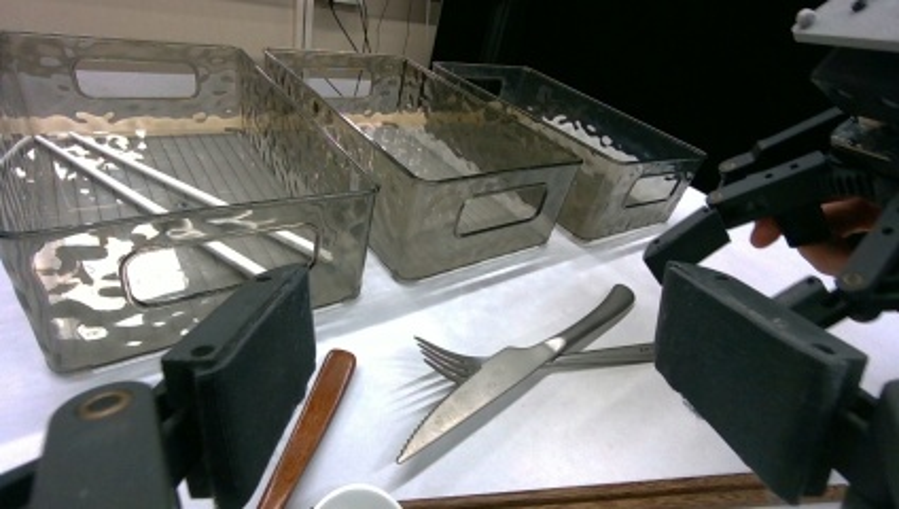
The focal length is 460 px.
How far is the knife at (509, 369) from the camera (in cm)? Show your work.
Real size: about 1.8 cm
Endpoints: (499, 353), (518, 382)
Size in the image = sqrt((518 - 499)^2 + (382 - 353)^2) = 35 px
Depth = focal length * real size / size in the image = 460 * 1.8 / 35 = 23.7 cm
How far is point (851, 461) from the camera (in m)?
0.064
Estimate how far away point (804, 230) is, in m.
0.222
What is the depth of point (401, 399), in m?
0.230
